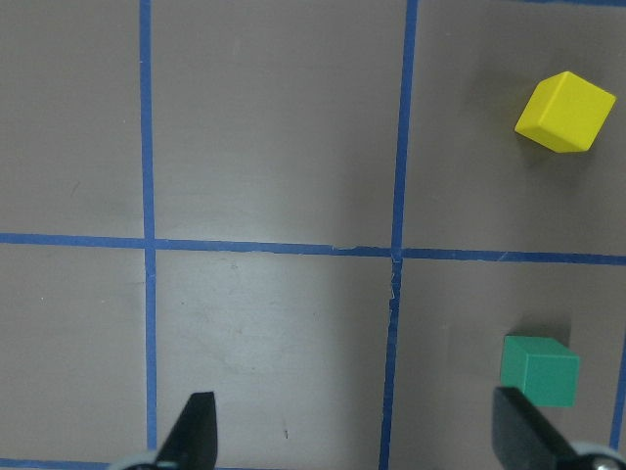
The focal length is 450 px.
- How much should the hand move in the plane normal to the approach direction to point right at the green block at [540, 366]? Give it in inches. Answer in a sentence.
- To center the green block at [540, 366] on the tool axis, the gripper moves 7.4 in right and 3.5 in down.
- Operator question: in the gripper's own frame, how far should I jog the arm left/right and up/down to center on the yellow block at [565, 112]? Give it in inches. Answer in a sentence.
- In the gripper frame, pointing the fingers straight at the yellow block at [565, 112] calls for a shift of 7.7 in right and 5.4 in up.
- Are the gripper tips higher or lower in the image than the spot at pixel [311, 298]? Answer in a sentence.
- In the image, the gripper tips appear lower than the spot at pixel [311, 298].
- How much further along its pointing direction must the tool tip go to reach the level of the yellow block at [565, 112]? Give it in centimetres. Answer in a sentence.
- Measured along the approach axis, the fingertips are short of the yellow block at [565, 112] by 23.6 cm.
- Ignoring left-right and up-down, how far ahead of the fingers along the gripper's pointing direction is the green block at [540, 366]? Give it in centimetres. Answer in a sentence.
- To be level with the green block at [540, 366], the gripper must still advance 24.3 cm.
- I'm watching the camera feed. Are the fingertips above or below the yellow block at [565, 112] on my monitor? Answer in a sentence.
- In the photo, the fingertips are below the yellow block at [565, 112].
